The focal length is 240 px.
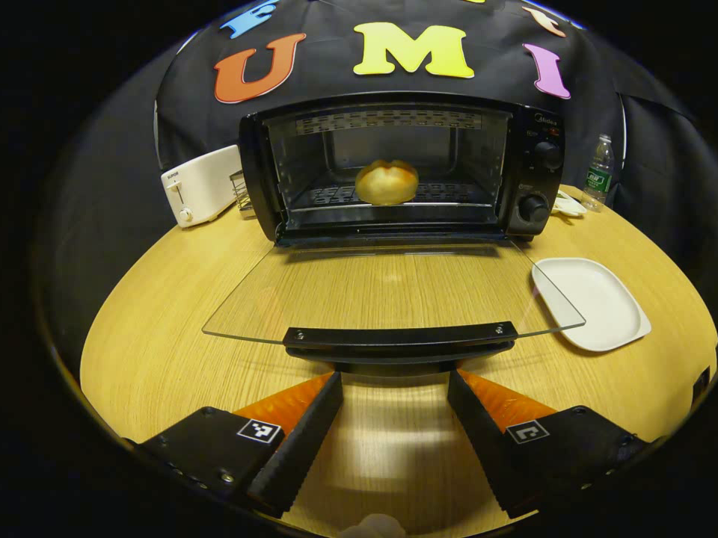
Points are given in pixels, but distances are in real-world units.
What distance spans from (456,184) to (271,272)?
0.917 feet

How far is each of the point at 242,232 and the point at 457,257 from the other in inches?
13.35

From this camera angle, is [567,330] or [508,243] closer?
[567,330]

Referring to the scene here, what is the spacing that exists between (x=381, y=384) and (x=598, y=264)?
0.301 meters

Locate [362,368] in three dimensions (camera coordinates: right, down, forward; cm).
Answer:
(0.0, 7.0, 13.6)

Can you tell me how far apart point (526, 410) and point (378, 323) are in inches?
5.39

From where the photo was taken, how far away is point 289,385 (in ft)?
0.510

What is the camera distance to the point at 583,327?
0.456ft

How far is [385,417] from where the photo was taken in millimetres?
127

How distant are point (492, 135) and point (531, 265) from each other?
180 mm

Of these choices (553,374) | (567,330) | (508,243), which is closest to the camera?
(553,374)

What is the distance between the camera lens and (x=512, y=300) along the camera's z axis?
0.187 m

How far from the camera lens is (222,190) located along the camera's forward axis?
0.438 m

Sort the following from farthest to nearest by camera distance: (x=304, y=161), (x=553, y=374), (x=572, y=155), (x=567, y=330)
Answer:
1. (x=572, y=155)
2. (x=304, y=161)
3. (x=567, y=330)
4. (x=553, y=374)

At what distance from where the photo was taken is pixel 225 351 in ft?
0.606

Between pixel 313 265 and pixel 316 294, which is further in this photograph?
pixel 313 265

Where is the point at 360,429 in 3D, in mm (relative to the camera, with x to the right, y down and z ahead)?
(-5, 117, 122)

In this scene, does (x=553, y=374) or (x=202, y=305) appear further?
(x=202, y=305)

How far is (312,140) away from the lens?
316mm

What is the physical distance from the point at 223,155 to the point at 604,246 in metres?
0.774

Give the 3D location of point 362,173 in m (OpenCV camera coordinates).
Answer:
(0.000, -0.117, 0.240)

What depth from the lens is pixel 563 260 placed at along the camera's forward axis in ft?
0.675

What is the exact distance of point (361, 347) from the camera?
125 mm
